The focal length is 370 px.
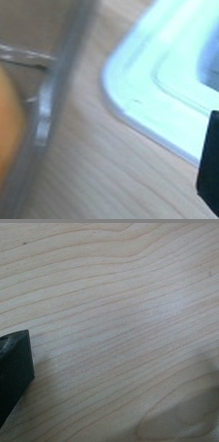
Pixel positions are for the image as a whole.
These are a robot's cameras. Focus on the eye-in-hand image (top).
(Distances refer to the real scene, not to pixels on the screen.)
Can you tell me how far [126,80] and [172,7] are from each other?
0.317 feet

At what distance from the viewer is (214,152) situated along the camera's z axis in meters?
0.099

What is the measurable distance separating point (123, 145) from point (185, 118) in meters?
0.054

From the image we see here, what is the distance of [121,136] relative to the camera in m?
0.295

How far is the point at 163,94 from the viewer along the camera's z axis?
0.312 meters

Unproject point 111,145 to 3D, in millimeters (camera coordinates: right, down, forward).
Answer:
(0, 27, 291)

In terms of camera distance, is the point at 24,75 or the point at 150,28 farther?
the point at 150,28

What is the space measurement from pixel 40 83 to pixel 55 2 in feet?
0.319

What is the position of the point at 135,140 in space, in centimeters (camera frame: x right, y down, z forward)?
(1.8, 2.3, 29.6)

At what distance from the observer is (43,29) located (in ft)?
1.122

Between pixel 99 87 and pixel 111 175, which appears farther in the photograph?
pixel 99 87

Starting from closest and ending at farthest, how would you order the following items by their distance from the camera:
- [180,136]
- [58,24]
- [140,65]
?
[180,136] → [140,65] → [58,24]

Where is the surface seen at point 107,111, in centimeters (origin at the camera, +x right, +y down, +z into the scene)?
(-0.2, 0.1, 30.6)

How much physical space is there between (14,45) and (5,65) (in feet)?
0.079

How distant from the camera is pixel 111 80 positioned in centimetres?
30.8

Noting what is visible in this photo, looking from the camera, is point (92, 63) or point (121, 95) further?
point (92, 63)

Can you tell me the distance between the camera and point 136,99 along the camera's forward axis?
0.304 meters

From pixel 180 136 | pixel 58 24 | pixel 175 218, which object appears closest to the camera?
pixel 175 218

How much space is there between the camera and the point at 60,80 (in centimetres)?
16.6

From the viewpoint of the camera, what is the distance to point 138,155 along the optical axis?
0.289 metres

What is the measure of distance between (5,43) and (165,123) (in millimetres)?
156

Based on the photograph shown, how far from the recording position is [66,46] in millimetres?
174

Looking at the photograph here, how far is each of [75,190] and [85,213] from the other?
1.7 centimetres
